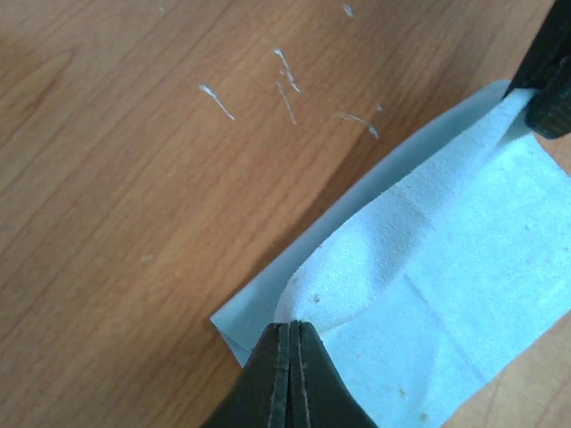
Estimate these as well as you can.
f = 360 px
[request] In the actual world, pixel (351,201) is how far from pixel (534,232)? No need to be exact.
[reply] 3 in.
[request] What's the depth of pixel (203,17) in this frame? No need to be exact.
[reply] 6 in.
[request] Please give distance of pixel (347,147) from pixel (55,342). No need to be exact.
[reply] 5 in.
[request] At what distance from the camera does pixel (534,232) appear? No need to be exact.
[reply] 5 in.
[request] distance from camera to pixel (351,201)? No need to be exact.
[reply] 5 in.
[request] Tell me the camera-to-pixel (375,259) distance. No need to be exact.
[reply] 4 in.
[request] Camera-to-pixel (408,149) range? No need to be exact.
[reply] 5 in.
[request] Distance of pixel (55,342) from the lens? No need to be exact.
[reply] 4 in.
